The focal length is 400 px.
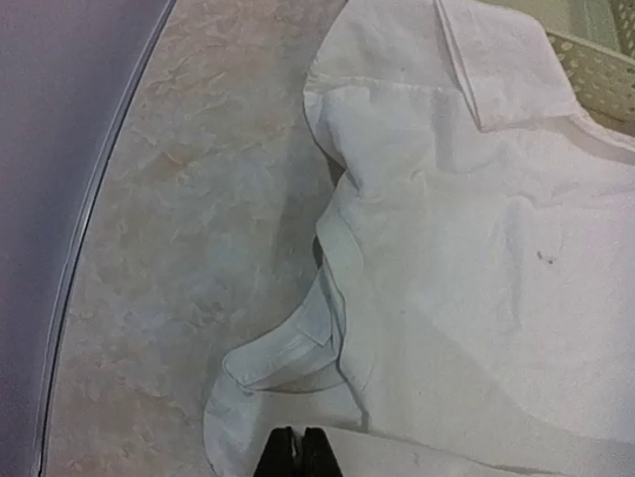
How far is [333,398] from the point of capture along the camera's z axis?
0.260 meters

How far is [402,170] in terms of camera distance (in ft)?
0.873

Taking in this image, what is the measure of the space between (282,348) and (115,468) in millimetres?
177

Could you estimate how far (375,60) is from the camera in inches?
11.08

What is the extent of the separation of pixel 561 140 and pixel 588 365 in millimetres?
181

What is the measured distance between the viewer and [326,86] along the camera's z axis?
1.001 ft

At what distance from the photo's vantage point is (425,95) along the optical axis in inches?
11.37

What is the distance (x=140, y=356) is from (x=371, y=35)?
30.0cm

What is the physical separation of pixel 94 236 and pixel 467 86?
328 mm

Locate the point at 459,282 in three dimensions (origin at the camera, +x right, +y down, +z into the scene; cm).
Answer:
(10.1, 3.1, 27.1)

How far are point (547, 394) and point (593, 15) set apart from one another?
1.260 feet

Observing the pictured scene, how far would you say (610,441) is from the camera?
0.742 ft

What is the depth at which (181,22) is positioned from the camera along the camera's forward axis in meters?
0.361

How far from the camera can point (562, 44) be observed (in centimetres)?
23.5

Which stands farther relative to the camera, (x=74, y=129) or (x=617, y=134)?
(x=74, y=129)

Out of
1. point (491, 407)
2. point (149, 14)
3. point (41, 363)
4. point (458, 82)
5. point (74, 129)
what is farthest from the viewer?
point (149, 14)

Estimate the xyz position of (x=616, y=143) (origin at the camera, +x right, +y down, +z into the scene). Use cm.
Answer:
(25.3, -7.9, 26.5)

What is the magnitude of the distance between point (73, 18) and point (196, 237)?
0.812 ft

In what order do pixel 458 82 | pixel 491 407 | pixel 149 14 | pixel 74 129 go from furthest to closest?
1. pixel 149 14
2. pixel 74 129
3. pixel 458 82
4. pixel 491 407

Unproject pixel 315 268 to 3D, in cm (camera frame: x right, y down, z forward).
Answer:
(-0.2, 2.1, 28.5)

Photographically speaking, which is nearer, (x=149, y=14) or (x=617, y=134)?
(x=617, y=134)

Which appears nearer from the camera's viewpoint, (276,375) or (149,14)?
(276,375)

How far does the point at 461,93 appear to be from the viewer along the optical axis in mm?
275
